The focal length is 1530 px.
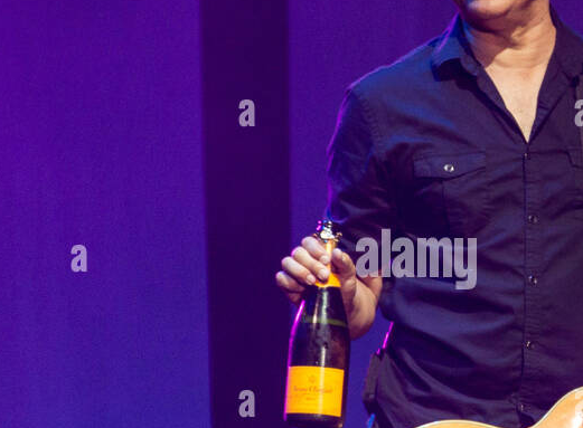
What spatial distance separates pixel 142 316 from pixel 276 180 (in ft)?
1.72

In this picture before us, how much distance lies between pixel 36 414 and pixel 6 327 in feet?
0.82

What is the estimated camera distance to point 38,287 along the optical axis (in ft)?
14.0

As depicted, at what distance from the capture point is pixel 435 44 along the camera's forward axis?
340cm

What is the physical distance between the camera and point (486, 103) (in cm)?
328

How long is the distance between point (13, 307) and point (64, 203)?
0.32 m

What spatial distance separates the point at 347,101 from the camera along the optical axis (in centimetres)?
341

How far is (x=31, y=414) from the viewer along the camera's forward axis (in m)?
4.23

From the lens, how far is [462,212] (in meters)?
3.19

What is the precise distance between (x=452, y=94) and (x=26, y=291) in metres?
1.52

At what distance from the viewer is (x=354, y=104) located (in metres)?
3.37

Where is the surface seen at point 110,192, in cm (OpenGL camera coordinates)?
(-50, 6, -427)

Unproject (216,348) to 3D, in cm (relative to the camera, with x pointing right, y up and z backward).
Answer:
(-20, -36, -417)

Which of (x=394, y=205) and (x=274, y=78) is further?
(x=274, y=78)

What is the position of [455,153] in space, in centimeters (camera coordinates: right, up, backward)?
(35, 13, -322)

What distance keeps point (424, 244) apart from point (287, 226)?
0.97 metres

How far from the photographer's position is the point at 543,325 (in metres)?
3.13

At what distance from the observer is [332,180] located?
3400mm

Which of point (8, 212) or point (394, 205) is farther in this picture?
point (8, 212)

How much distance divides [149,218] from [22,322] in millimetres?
450
